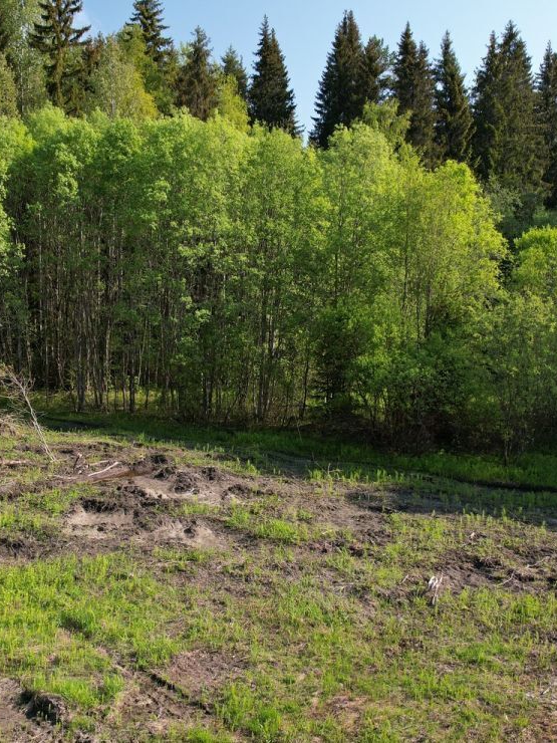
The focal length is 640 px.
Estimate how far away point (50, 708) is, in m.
5.340
